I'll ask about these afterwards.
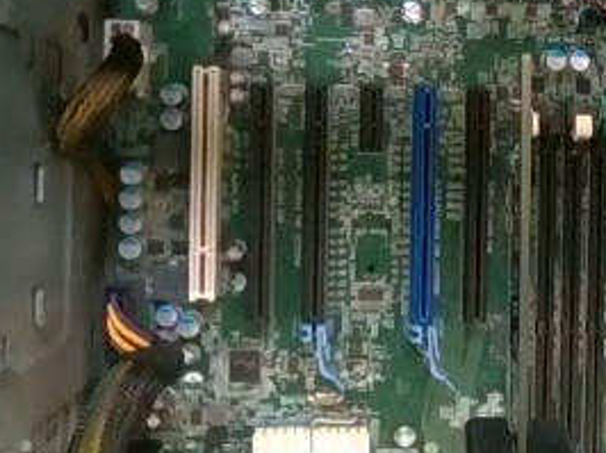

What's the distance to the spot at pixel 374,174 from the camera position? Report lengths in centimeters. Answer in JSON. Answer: {"estimate_cm": 34.6}
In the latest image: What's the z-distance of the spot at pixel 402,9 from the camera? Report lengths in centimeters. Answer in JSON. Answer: {"estimate_cm": 34.1}
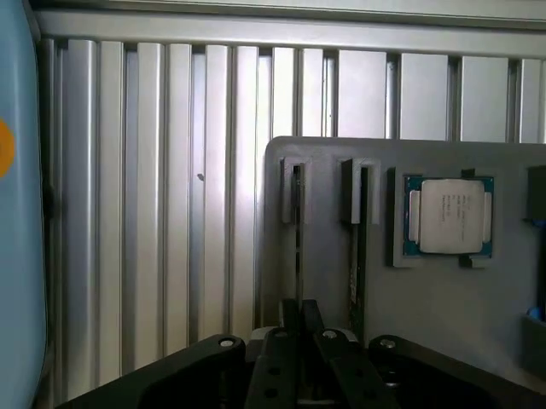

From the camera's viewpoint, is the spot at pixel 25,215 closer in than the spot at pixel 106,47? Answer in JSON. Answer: {"estimate": true}
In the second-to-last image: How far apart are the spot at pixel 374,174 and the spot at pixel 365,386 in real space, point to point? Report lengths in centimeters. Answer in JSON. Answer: {"estimate_cm": 8.2}
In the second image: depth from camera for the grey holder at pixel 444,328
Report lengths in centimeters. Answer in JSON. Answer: {"estimate_cm": 20.8}
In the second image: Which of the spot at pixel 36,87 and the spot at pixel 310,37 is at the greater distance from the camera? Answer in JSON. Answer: {"estimate": "spot at pixel 310,37"}
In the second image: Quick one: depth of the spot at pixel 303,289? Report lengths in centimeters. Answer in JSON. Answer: {"estimate_cm": 20.2}
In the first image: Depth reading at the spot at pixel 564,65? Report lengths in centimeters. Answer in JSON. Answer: {"estimate_cm": 33.1}
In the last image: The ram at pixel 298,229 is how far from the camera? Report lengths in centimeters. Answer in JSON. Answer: {"estimate_cm": 19.9}
